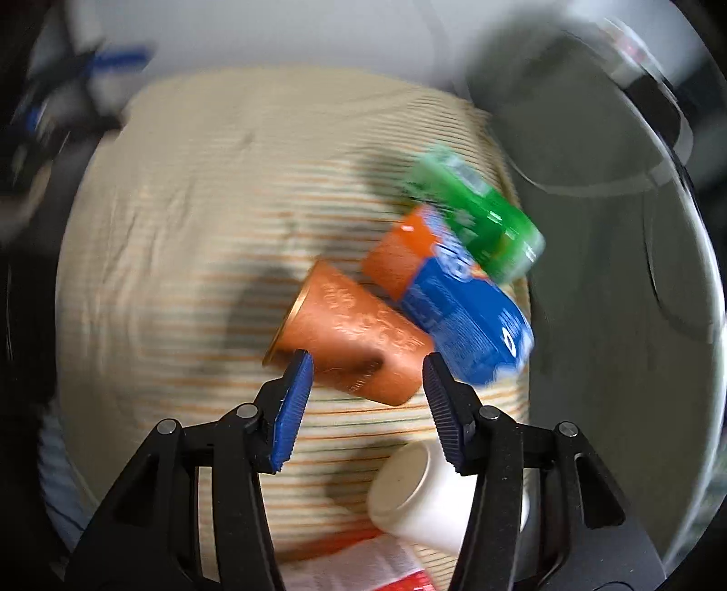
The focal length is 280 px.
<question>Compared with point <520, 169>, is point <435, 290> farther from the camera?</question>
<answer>no</answer>
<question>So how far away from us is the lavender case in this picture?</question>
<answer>lavender case not visible</answer>
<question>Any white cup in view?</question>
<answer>yes</answer>
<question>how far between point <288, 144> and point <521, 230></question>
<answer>21.0 cm</answer>
